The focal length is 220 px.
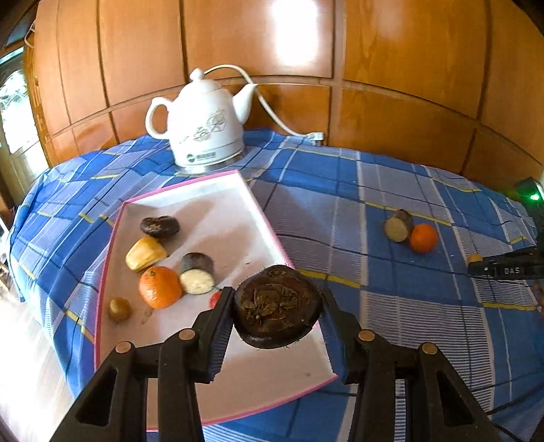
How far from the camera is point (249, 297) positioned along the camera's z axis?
3.90 inches

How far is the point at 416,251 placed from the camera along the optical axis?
9.27 inches

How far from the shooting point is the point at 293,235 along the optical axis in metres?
0.259

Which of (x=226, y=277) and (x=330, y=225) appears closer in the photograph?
(x=226, y=277)

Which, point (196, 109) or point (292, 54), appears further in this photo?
point (292, 54)

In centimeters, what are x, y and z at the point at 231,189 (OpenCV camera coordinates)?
(-6.1, -4.8, 33.0)

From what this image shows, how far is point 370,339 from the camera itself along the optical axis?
67mm

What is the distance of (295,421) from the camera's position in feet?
0.358

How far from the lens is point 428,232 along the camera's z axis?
8.72 inches

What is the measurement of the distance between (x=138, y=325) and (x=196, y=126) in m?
0.317

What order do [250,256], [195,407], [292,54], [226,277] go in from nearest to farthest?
[195,407] < [226,277] < [250,256] < [292,54]

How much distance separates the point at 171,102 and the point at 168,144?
21.3 cm

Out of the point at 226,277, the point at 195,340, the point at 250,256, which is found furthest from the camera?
the point at 250,256

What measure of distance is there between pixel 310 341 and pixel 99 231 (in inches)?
12.83

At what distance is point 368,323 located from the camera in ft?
0.558

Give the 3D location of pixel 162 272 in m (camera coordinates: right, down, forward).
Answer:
(-0.098, 0.045, 0.175)

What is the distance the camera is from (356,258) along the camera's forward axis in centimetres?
23.3

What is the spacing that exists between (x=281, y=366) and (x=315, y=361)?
27mm

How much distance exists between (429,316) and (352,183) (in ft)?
0.823

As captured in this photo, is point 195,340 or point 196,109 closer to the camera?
point 195,340

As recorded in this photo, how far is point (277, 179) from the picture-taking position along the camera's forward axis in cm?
35.5

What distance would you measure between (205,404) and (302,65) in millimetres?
580

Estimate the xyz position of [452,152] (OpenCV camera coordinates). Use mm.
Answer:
(464, -187, 406)
